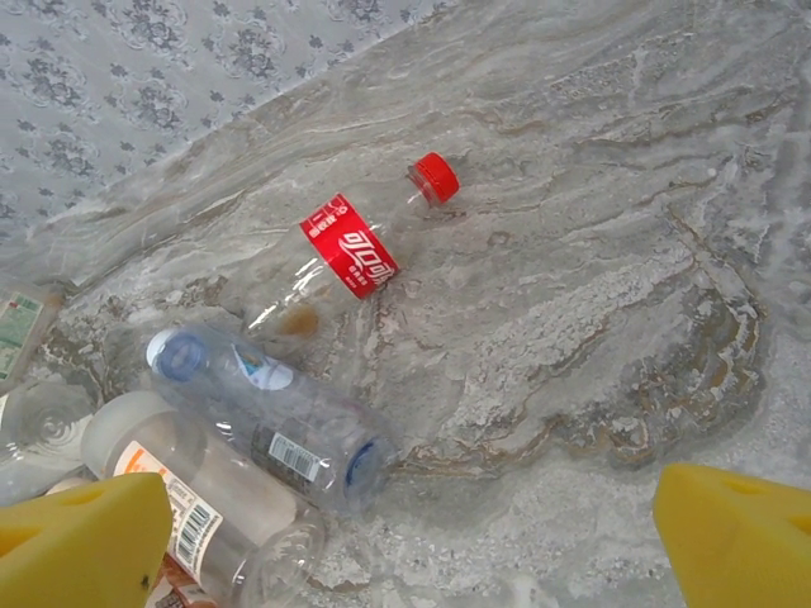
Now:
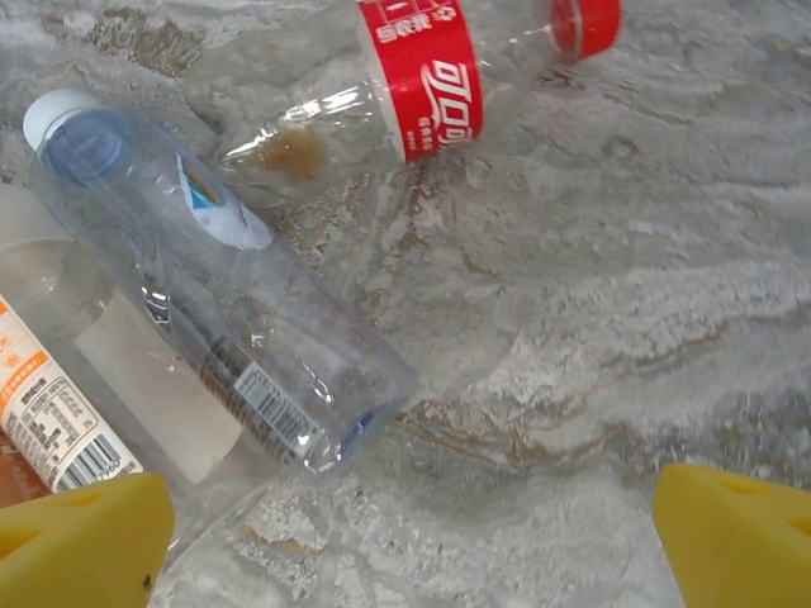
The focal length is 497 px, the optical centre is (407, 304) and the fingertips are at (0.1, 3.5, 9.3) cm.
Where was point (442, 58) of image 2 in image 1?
[348, 232]
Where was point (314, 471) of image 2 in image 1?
[325, 491]
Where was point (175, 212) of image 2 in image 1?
[239, 382]
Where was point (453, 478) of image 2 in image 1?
[447, 496]
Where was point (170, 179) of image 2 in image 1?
[232, 362]
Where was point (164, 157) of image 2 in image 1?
[227, 351]
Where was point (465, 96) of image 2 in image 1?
[370, 246]
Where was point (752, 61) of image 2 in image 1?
[564, 156]
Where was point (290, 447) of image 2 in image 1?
[306, 478]
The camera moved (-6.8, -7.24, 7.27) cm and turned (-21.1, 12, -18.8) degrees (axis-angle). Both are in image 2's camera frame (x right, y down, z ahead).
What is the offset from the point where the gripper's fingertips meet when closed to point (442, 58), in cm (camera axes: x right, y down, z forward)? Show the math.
Match in image 1: (348, 232)
Lens distortion: small
With the camera's turn undone = (348, 232) rotated by (21.1, -12, 18.8) degrees = (288, -20)
Parallax in x = 288 - 442 = -154 px
Pixels from centre = 288 - 407 = -119 px
Depth = (focal length * move right - pixels from centre * move ahead) / parallax = (497 * (-6.8) - (-119) * 7.27) / (-154) = (-3379.6 - (-865.13)) / (-154) = -2514.47 / (-154) = 16.3 cm
Right of the camera = (x - centre x) * depth / focal length = (442 - 407) * 16.3 / 497 = 1.1 cm
Down from the camera = (y - centre y) * depth / focal length = (58 - 304) * 16.3 / 497 = -8.1 cm
Offset = (right, down, depth) - fingertips = (1.1, -8.1, 16.3) - (0.1, 3.5, 9.3) = (1.0, -11.6, 7.0) cm
Between the fingers? no
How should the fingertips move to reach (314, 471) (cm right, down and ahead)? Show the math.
Match in image 1: (325, 491)
Lens distortion: small
With the camera's turn undone = (325, 491) rotated by (21.1, -12, 18.8) degrees = (193, 255)
Parallax in y = 255 - 471 = -216 px
Pixels from centre = 255 - 304 = -49 px
Depth = (focal length * move down - pixels from centre * move ahead) / parallax = (497 * (-7.24) - (-49) * 7.27) / (-216) = (-3598.28 - (-356.23)) / (-216) = -3242.05 / (-216) = 15.0 cm
Right of the camera = (x - centre x) * depth / focal length = (314 - 407) * 15.0 / 497 = -2.8 cm
Down from the camera = (y - centre y) * depth / focal length = (471 - 304) * 15.0 / 497 = 5.0 cm
Offset = (right, down, depth) - fingertips = (-2.8, 5.0, 15.0) - (0.1, 3.5, 9.3) = (-2.9, 1.5, 5.7) cm
Between the fingers? no
